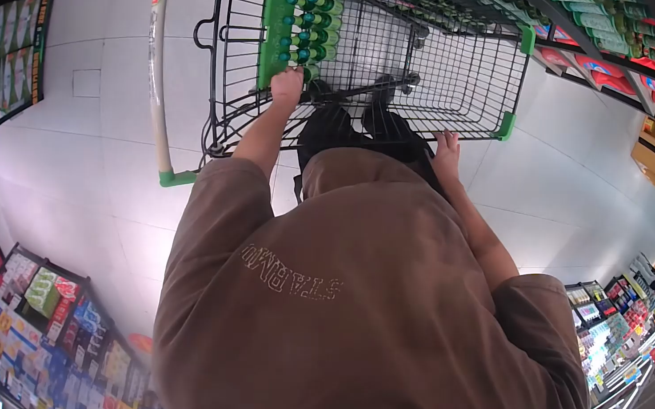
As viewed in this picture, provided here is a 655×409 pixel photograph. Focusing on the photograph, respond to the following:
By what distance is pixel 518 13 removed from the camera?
438mm

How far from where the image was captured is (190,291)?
19.9cm

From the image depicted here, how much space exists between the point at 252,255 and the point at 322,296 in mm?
73

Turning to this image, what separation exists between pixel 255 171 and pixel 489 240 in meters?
0.395

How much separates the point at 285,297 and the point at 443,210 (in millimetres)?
309

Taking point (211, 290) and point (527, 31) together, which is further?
point (527, 31)

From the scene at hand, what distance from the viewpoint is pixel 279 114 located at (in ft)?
1.611

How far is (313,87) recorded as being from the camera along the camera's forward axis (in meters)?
0.772

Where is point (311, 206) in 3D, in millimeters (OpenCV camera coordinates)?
(-20, 3, 339)

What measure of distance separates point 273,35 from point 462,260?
1.968 ft

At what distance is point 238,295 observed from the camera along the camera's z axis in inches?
8.26

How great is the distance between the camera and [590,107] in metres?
1.133

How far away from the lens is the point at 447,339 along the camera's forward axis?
0.216 meters

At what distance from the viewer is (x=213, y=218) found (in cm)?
27.2

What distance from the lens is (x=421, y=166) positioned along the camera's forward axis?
55.5 cm

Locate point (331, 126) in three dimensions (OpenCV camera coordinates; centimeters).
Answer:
(1.6, -33.8, 115.9)

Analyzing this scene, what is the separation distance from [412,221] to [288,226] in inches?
7.15

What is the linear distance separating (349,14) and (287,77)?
383 mm

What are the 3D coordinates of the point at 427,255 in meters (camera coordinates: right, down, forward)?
(0.129, 0.067, 0.337)
